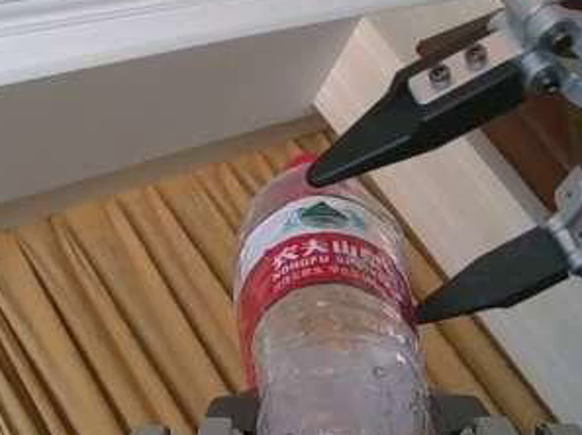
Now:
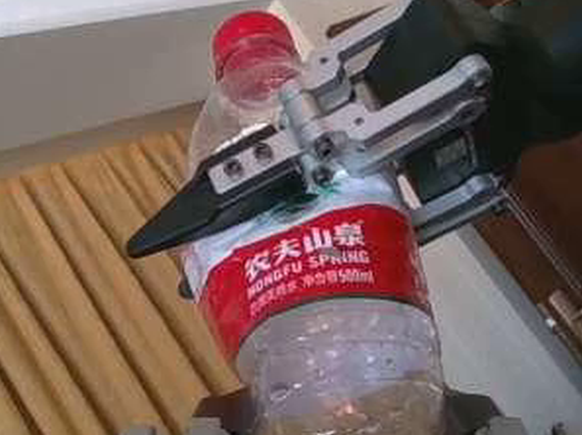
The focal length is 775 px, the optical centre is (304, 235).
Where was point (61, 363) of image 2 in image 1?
[159, 380]
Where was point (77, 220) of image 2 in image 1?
[171, 240]
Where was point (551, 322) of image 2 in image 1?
out of view
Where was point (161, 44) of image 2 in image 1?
[252, 65]
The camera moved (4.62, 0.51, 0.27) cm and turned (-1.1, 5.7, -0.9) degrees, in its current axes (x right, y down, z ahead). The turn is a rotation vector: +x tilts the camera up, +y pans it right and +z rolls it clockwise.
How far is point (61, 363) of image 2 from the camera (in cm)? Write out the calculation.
Match in image 1: (159, 380)
Lens distortion: small
Without the rotation = (159, 380) rotated by (1.1, -5.7, 0.9) degrees = (76, 365)
Shift in x = 76 - 61 = 15 px
Pixels from centre = 76 - 304 = -228 px
Depth = (focal length * move right - pixels from centre * move ahead) / shift = (775 * 4.62 - (-228) * 0.27) / 15 = (3580.5 - (-61.56)) / 15 = 3642.06 / 15 = 242.8 cm
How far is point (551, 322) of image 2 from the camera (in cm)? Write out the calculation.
Match in image 1: out of view, so can't triangulate
Estimated depth: about 210.8 cm
